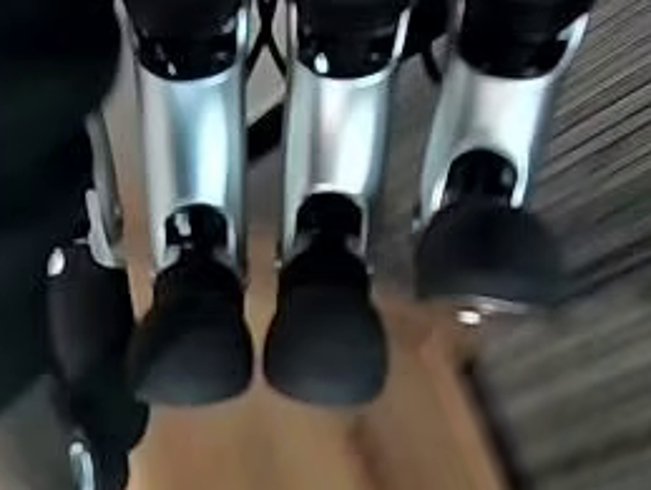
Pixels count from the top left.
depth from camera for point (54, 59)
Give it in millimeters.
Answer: ~62 mm
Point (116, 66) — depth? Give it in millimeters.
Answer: ~68 mm
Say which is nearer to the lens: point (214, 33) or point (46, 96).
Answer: Point (46, 96)
